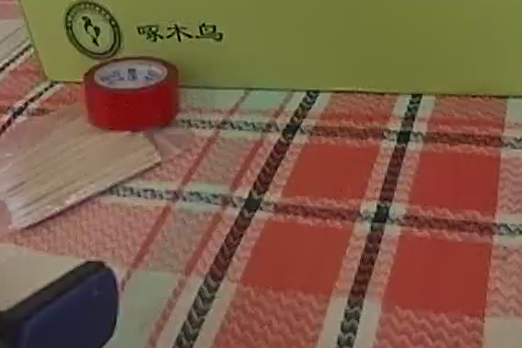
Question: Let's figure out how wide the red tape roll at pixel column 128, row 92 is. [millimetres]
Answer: 45 millimetres

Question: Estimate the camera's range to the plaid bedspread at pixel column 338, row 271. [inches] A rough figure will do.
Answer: 9 inches

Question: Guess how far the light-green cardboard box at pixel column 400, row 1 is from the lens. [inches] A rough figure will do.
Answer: 11 inches

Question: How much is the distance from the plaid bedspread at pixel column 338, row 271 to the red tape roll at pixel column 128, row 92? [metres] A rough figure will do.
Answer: 0.14 metres

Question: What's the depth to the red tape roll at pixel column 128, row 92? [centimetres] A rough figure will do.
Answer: 30 centimetres

